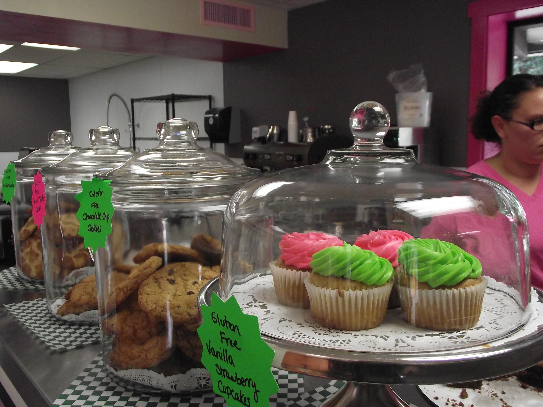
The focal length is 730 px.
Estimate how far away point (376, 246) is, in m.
0.688
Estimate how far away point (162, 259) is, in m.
0.760
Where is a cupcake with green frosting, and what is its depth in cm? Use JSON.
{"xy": [439, 285], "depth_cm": 65.7}
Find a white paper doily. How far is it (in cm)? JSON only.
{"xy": [387, 331], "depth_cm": 62.4}
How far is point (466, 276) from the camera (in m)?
0.666
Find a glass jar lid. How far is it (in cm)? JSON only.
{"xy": [179, 163], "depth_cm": 76.8}
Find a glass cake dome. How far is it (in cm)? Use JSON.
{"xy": [377, 251], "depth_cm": 68.0}
